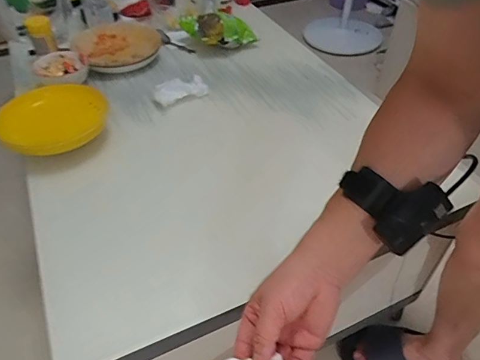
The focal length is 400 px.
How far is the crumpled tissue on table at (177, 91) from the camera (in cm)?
82.9
